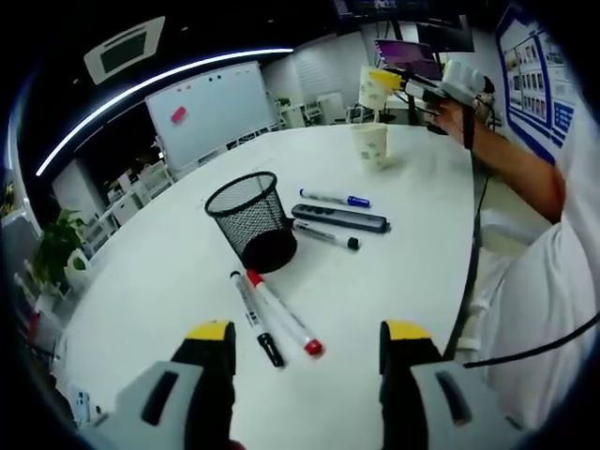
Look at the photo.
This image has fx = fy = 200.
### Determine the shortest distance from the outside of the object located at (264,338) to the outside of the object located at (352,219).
12.3 centimeters

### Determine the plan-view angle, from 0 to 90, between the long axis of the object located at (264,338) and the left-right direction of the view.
60 deg

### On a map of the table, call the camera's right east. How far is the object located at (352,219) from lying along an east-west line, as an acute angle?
33 deg

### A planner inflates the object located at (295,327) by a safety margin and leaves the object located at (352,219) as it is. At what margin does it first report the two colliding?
11.4 centimeters

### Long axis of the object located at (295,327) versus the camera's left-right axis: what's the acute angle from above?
53 deg

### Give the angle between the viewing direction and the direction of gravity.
55 deg

